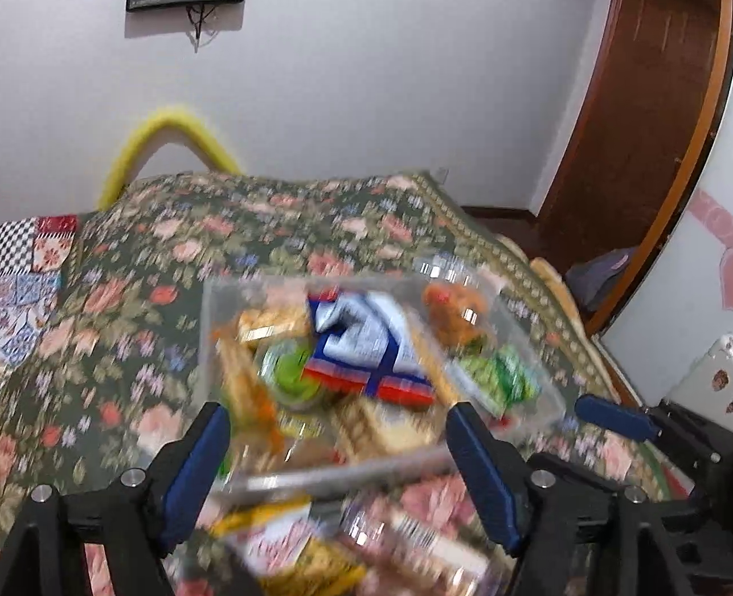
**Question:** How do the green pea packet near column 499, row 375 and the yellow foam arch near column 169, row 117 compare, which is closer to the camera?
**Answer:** green pea packet

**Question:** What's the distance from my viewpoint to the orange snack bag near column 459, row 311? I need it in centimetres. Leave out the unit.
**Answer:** 27.7

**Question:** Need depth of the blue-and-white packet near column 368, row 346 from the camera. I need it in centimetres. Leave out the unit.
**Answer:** 21.7

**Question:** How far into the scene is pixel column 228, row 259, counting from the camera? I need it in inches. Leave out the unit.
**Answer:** 14.1

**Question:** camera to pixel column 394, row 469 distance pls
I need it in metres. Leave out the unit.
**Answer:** 0.189

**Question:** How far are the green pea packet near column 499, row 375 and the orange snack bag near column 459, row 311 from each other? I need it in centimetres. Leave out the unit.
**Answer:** 6.0

